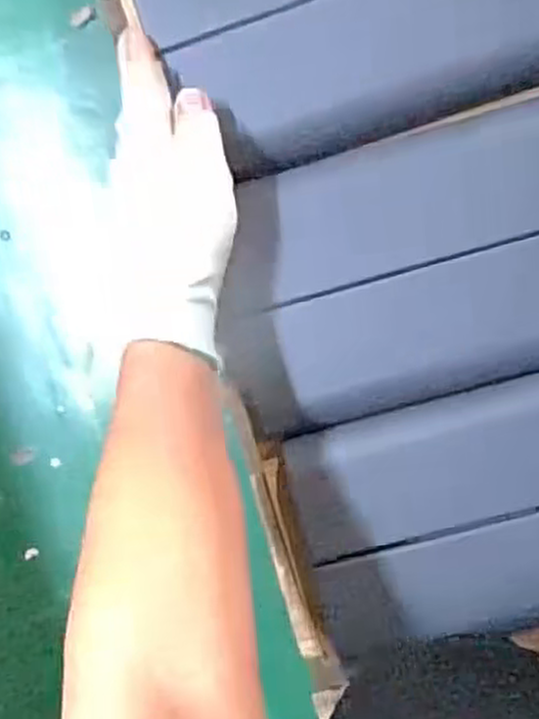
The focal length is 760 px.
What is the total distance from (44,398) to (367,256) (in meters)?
0.342

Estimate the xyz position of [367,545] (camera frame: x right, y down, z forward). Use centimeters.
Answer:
(5.8, 10.9, 43.1)

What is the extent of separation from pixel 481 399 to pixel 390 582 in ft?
0.391

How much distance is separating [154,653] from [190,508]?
68 mm

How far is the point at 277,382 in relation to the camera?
43.6 cm

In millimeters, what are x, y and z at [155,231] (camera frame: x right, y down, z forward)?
(-55, -62, 399)

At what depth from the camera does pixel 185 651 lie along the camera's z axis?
11.86 inches

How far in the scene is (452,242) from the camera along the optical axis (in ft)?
1.407

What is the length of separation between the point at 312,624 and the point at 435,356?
0.186m

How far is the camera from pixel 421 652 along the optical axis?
0.427m

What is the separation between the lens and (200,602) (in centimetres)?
31.8

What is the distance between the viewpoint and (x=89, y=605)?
1.019ft

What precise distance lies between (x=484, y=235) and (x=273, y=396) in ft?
0.491

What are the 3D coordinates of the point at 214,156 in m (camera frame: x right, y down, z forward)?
(-0.026, -0.102, 0.411)

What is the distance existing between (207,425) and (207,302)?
62mm

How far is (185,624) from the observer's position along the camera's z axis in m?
0.307

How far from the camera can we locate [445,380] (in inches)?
17.07

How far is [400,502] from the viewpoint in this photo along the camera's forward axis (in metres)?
0.433
